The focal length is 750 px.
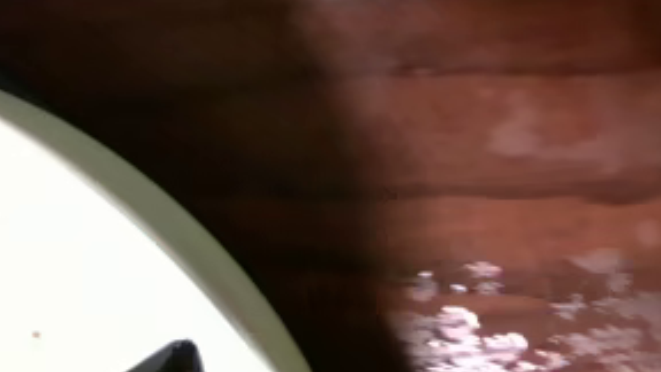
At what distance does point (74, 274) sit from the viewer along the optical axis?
0.161 m

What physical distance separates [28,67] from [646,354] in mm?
140

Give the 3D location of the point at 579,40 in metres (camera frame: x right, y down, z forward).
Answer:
(0.047, -0.027, 0.134)

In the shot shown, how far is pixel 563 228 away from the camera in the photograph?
0.474 ft

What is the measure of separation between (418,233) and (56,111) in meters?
0.079

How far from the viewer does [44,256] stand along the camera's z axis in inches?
6.38

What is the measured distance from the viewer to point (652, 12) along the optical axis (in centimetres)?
12.9

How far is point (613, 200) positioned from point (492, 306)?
33 millimetres

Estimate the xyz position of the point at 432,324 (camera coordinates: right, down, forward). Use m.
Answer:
(0.022, 0.029, 0.157)

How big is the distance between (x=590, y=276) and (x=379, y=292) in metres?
0.044

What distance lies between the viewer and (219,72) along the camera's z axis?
15.2 cm

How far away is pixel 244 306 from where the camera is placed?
0.150m

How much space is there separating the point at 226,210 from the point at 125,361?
3.8cm

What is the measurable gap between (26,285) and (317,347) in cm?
6.2

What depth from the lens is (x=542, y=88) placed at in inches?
5.42

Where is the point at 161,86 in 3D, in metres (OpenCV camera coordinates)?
(-0.033, -0.020, 0.156)

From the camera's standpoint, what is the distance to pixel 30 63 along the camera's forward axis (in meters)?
0.161

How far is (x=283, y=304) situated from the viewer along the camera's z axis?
163 mm
